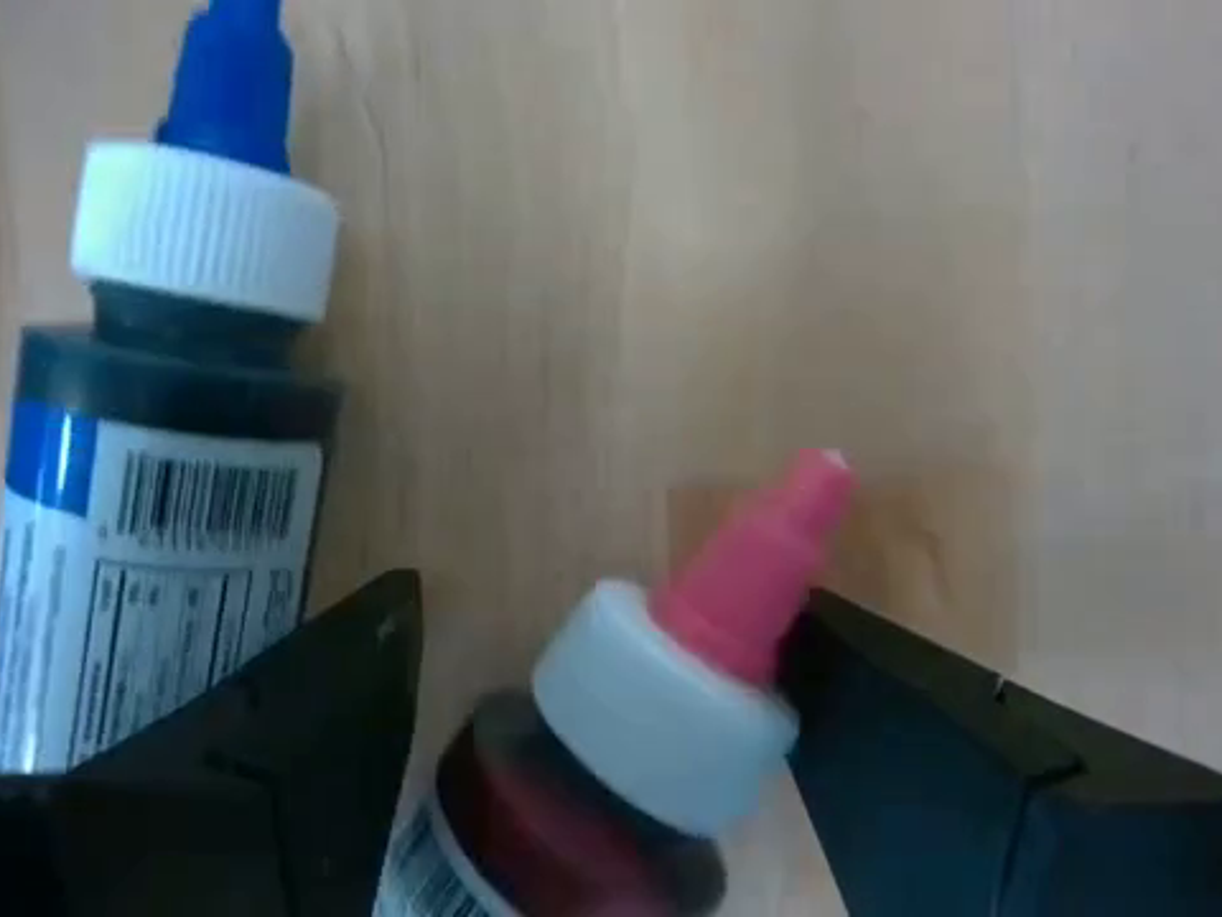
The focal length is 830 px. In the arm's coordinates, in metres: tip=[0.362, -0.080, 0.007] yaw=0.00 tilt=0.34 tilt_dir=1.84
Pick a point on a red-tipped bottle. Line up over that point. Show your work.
Red-tipped bottle: pixel (642, 727)
Going straight down, the gripper lands at: (597, 610)
Offset right in the picture ≈ 0.005 m
Offset up in the picture ≈ -0.007 m
Picture right, in the arm's axes = (cos(yaw), sin(yaw)) = (cos(0.00), sin(0.00)) = (1.000, 0.000)
Picture up, in the arm's axes = (-sin(yaw), cos(yaw)) = (0.000, 1.000)
Move = offset right × picture right + offset up × picture up = 0.005 × (1.000, 0.000) + (-0.007) × (0.000, 1.000) = (0.005, -0.007) m
New position = tip + move = (0.362, -0.080) + (0.005, -0.007) = (0.367, -0.087) m
Distance to move = √(0.005² + (-0.007)²) = 0.009 m
Lined up to begin with (within 0.02 m)? 0.009 < 0.02, so yes
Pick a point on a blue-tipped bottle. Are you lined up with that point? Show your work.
Blue-tipped bottle: pixel (171, 485)
Going straight down, the gripper lands at: (597, 610)
Offset right in the picture ≈ -0.041 m
Offset up in the picture ≈ 0.018 m
Picture right, in the arm's axes = (cos(yaw), sin(yaw)) = (cos(0.00), sin(0.00)) = (1.000, 0.000)
Picture up, in the arm's axes = (-sin(yaw), cos(yaw)) = (0.000, 1.000)
Move = offset right × picture right + offset up × picture up = -0.041 × (1.000, 0.000) + 0.018 × (0.000, 1.000) = (-0.041, 0.018) m
New position = tip + move = (0.362, -0.080) + (-0.041, 0.018) = (0.321, -0.062) m
Distance to move = √((-0.041)² + 0.018²) = 0.045 m
Lined up (within 0.02 m)? 0.045 ≥ 0.02, so no
